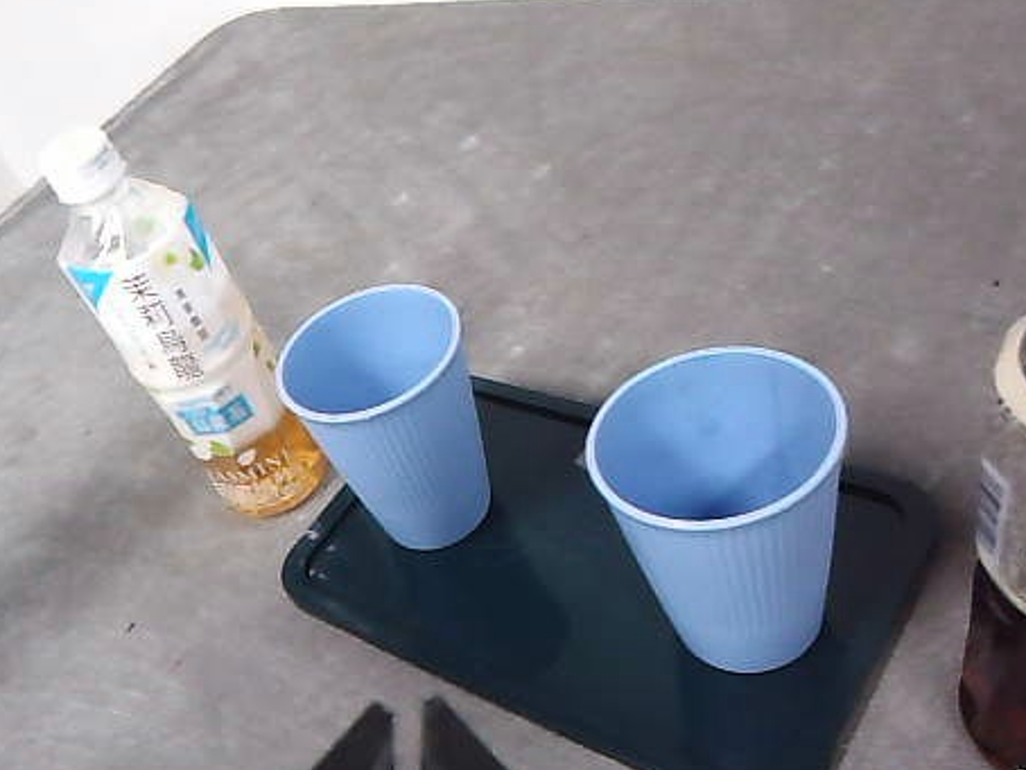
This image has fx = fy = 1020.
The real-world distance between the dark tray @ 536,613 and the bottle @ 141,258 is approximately 22.5 cm.
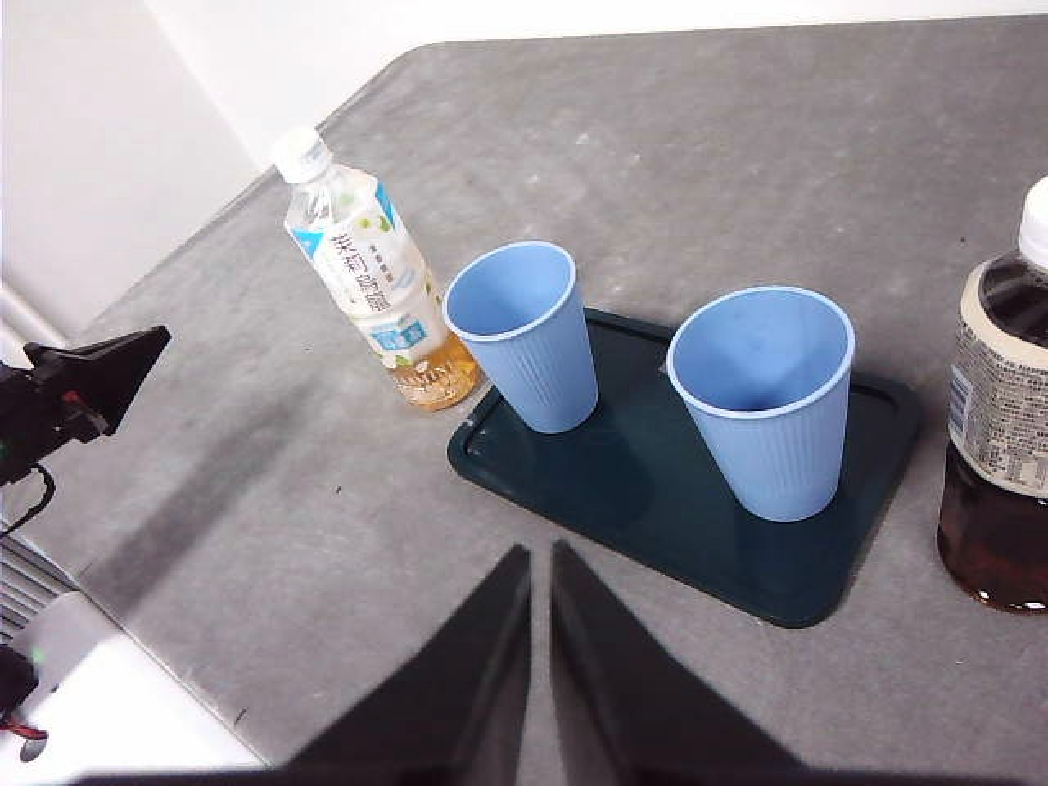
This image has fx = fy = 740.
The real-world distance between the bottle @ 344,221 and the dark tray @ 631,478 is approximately 22.5 cm.
